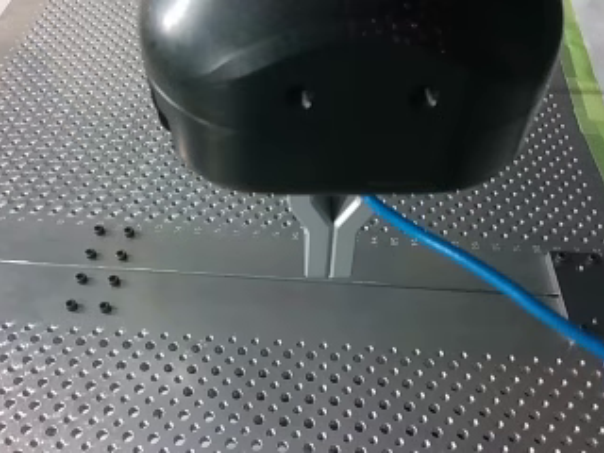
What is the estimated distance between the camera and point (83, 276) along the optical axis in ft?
1.742

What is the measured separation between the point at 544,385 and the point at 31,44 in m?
0.754

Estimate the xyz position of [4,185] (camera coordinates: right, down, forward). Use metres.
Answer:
(-0.319, -0.044, 0.610)

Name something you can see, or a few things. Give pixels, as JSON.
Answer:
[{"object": "cable", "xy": [482, 268]}]

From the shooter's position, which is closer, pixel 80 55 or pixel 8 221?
pixel 8 221

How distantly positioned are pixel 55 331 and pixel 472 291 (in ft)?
1.247

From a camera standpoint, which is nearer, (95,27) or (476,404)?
(476,404)

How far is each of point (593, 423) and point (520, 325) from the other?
9.7 centimetres

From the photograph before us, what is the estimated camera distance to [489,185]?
2.088 ft

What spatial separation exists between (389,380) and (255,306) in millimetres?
135

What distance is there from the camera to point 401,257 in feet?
1.853

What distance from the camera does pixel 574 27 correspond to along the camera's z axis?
2.825ft

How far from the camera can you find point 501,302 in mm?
534

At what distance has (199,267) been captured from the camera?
1.797 ft

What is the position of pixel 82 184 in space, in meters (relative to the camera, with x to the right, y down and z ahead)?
(-0.238, -0.046, 0.616)

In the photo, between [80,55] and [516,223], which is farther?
[80,55]

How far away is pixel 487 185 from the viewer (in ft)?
2.088

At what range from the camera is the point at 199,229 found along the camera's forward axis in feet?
1.901
